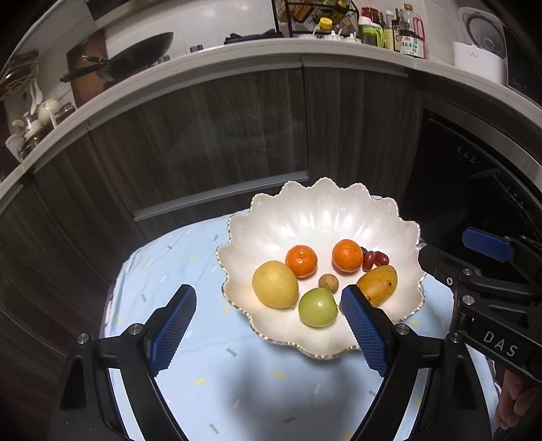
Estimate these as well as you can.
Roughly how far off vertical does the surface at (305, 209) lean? 40 deg
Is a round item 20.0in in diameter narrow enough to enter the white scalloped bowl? no
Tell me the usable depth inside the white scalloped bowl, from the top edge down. 2.4in
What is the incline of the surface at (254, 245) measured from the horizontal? 47 deg
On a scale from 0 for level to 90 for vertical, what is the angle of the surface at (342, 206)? 51 deg
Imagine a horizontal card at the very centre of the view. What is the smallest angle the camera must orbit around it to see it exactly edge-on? 42 deg
